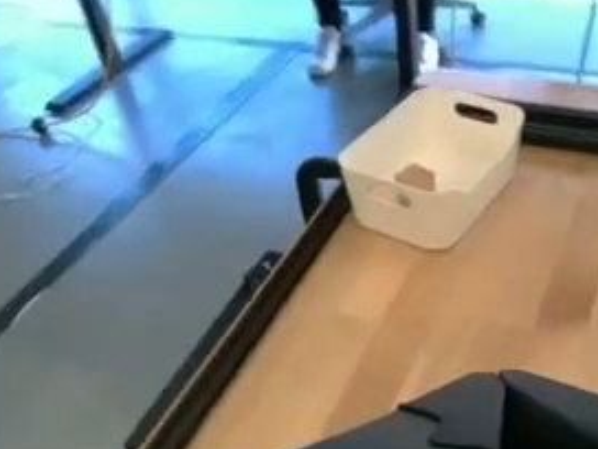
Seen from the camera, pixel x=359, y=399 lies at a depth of 0.62 metres.
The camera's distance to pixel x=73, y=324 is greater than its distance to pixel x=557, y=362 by 1.47 metres.
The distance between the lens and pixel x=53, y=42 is 3.86 metres.
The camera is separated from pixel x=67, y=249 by 2.39 metres.
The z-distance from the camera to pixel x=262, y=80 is 3.19 metres.
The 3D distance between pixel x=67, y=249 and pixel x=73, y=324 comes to 0.38 metres.
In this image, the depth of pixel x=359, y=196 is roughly 0.78 metres.
